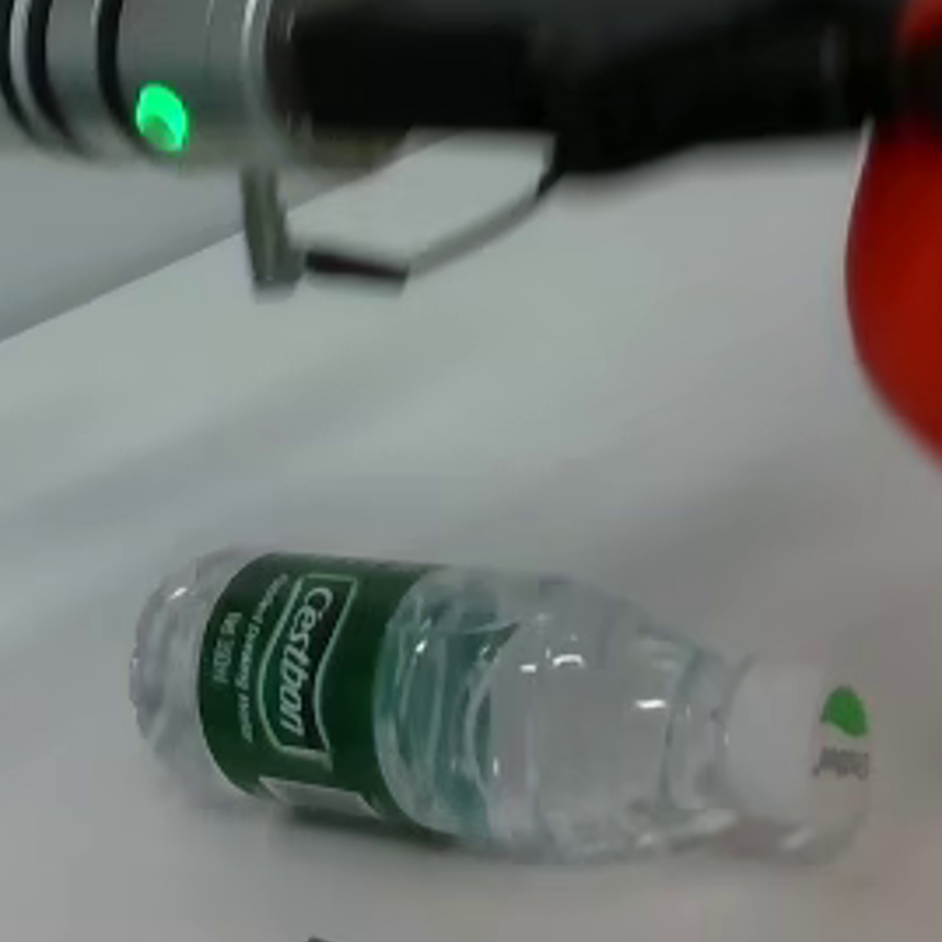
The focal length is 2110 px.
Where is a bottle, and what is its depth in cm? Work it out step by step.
Position in the image: (516, 716)
Edge pixels: (475, 840), (530, 580)
Apparent size = sqrt((530 - 475)**2 + (840 - 580)**2) = 266 px
Physical size ~ 5.8 cm
Distance = focal length * physical size / apparent size = 2110 * 5.8 / 266 = 46.0 cm
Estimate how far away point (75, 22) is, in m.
0.502
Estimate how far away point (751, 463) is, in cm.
62.0
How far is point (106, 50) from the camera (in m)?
0.498
